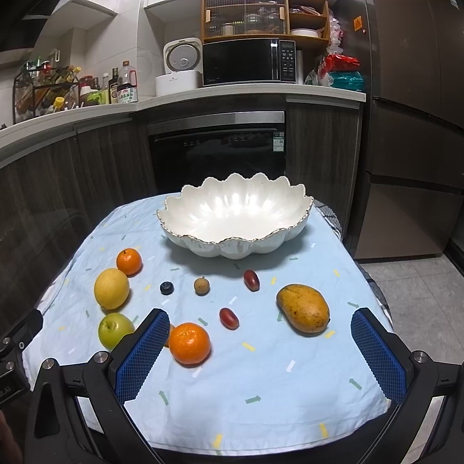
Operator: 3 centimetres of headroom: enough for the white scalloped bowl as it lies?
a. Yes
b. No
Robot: b
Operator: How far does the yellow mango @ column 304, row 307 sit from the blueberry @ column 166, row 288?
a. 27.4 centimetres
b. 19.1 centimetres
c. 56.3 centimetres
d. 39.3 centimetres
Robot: b
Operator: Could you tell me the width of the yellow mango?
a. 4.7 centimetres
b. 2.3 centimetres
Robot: a
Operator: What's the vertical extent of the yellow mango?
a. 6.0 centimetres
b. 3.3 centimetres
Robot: b
